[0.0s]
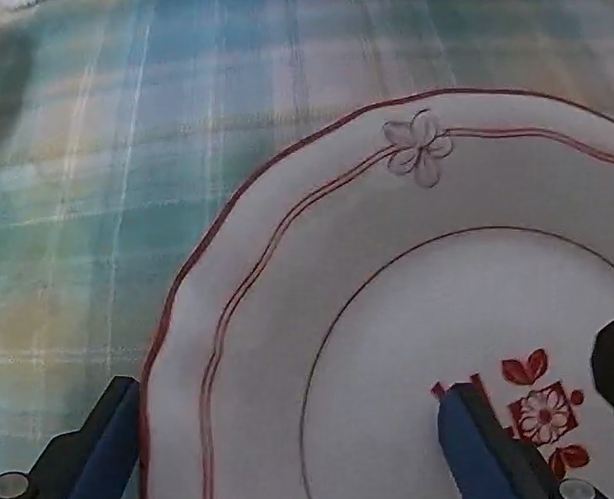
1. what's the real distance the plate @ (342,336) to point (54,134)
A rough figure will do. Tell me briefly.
Roughly 0.14 metres.
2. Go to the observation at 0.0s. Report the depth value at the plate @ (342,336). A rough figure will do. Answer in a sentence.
The camera is 0.13 metres from the plate @ (342,336).
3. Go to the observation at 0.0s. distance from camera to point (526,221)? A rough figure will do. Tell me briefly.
Somewhere near 0.14 metres.
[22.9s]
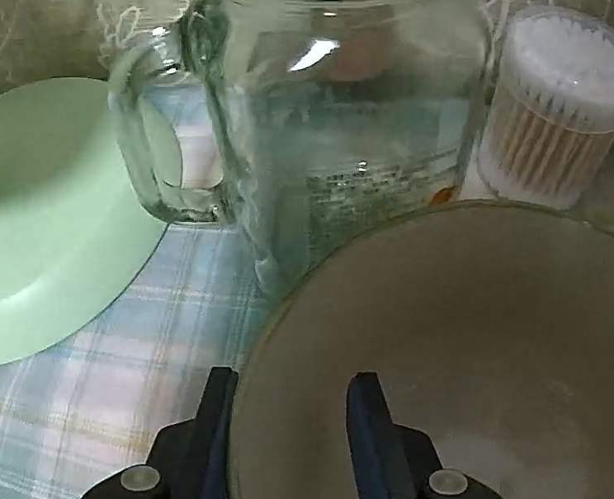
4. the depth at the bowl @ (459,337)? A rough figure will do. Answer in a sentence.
The camera is 0.14 metres from the bowl @ (459,337).
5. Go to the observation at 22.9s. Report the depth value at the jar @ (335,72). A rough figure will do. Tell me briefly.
Looks like 0.11 metres.
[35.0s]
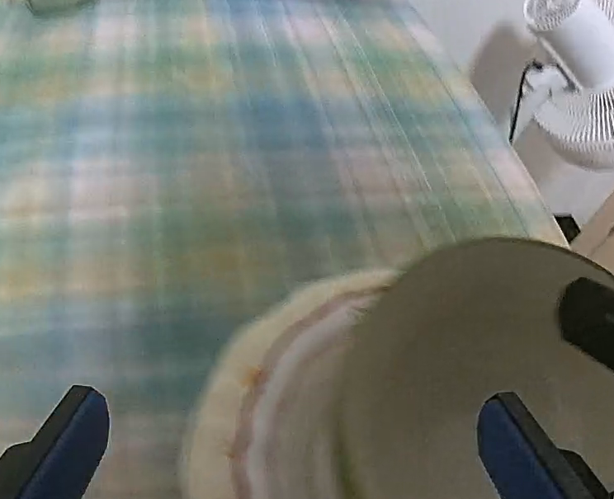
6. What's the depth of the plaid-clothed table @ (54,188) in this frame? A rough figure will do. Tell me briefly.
0.31 metres.
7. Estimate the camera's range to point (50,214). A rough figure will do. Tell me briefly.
0.29 metres from the camera.
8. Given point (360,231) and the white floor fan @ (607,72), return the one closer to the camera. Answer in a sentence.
Point (360,231) is closer.
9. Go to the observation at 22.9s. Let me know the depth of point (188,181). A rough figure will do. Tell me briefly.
0.23 metres from the camera.
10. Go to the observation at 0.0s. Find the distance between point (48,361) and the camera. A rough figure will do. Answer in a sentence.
I'd say 0.14 metres.
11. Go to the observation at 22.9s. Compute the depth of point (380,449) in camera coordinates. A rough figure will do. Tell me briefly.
Around 0.09 metres.
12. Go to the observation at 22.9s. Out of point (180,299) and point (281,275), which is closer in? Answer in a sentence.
The closer one is point (281,275).
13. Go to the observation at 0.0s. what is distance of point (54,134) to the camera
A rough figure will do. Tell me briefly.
Somewhere near 0.18 metres.
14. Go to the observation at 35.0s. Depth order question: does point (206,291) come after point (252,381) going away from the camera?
Yes.
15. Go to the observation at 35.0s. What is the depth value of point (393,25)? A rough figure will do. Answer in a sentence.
Its depth is about 0.51 metres.
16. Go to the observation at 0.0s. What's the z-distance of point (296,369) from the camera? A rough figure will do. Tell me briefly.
About 0.12 metres from the camera.
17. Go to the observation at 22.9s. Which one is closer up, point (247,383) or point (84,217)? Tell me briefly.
point (247,383)
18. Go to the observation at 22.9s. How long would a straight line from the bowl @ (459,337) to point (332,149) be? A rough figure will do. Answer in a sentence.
I'd say 0.06 metres.
